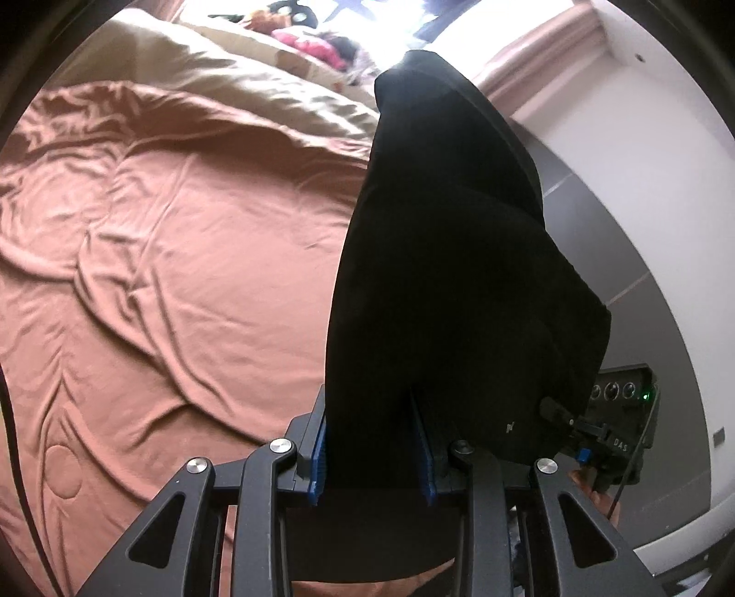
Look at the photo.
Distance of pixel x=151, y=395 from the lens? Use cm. 22.1 centimeters
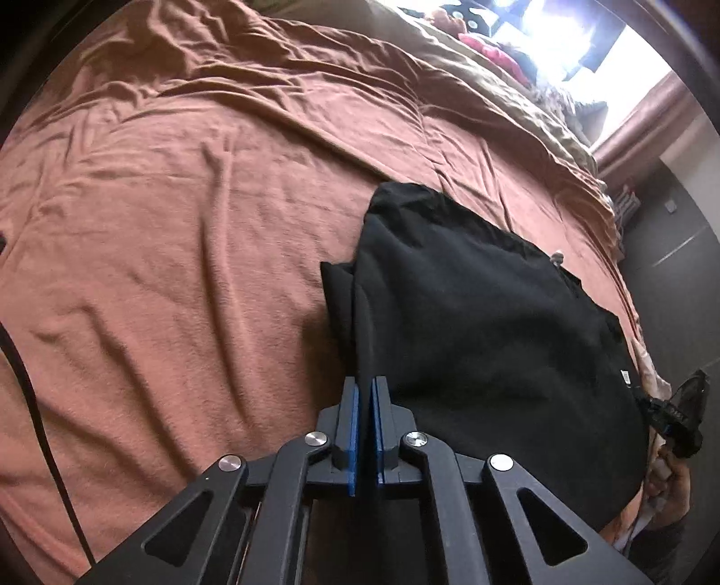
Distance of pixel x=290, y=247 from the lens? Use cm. 17.5 centimeters
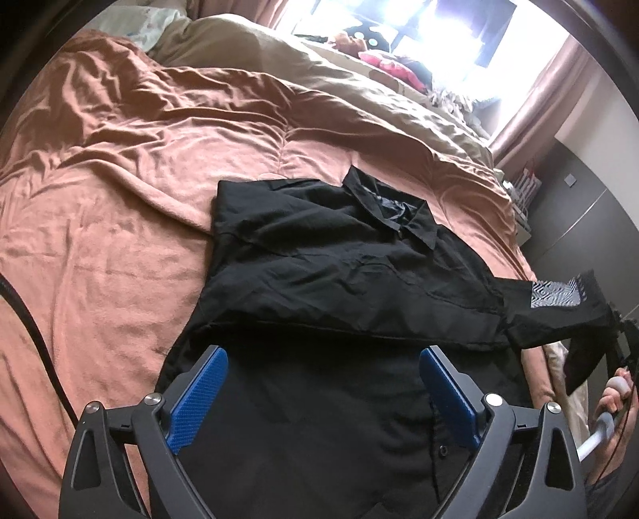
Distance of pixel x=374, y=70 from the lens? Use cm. 96.8 centimeters
